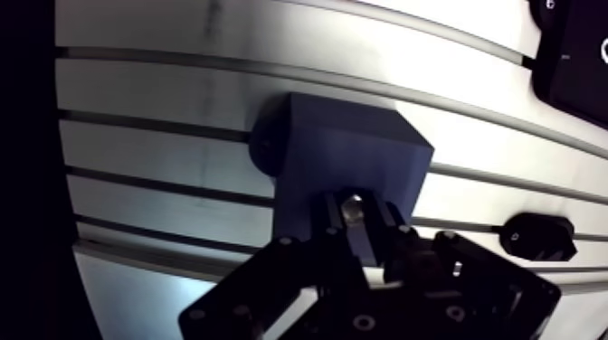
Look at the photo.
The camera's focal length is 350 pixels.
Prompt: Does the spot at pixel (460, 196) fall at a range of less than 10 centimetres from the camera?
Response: no

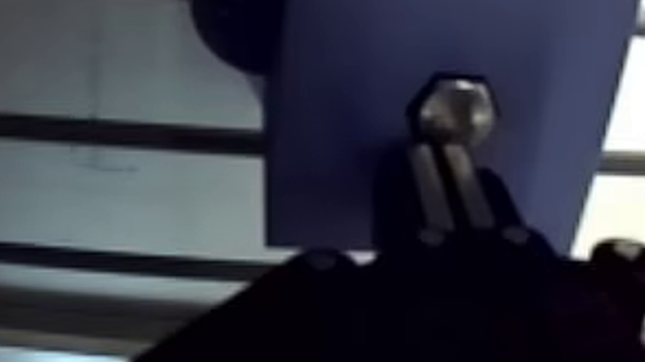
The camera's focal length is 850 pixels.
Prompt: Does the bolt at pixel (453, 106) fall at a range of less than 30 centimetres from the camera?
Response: yes

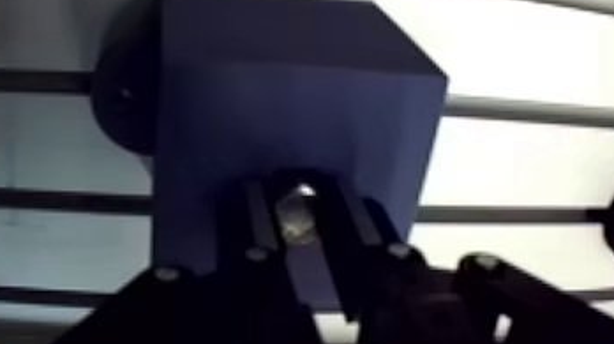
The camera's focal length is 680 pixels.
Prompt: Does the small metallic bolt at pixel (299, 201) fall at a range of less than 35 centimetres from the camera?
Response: yes

